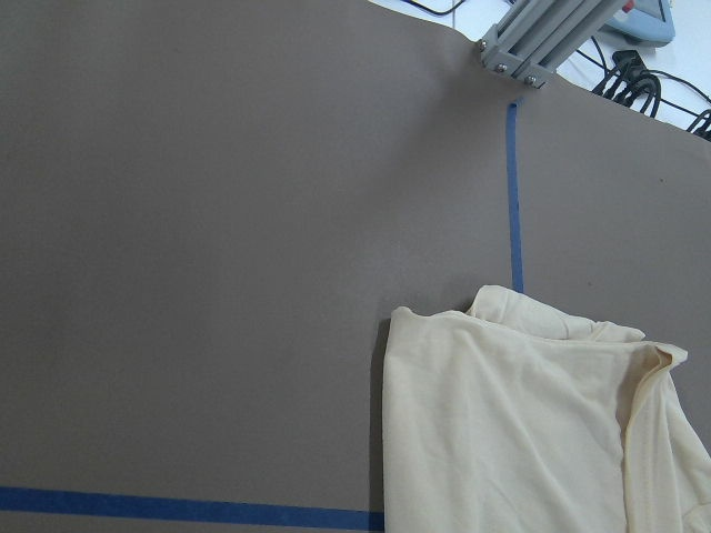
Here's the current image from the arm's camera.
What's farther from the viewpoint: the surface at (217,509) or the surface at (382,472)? The surface at (382,472).
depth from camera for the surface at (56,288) Around 27.4 centimeters.
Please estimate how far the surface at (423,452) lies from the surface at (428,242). Around 14.6 centimeters.
